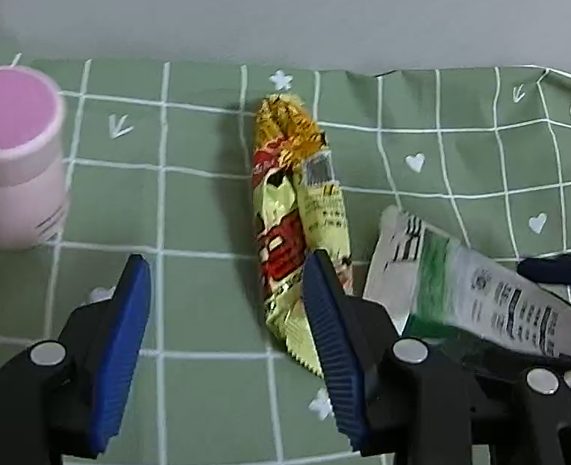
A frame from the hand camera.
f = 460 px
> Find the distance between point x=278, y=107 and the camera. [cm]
It's 24.8 cm away.
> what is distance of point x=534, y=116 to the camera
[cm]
I'd estimate 30.5 cm.
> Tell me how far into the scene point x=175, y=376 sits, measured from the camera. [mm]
It's 181 mm away.
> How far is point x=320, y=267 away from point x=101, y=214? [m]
Approximately 0.132 m.
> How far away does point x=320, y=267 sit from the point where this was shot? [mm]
Estimated at 116 mm.
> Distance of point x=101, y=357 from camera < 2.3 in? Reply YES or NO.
NO
